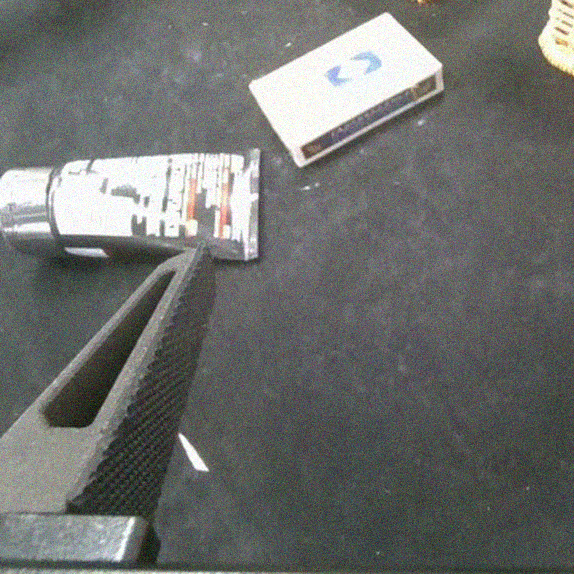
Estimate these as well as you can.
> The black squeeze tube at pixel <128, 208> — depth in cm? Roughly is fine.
26 cm
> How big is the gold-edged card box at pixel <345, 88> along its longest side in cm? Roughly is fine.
10 cm
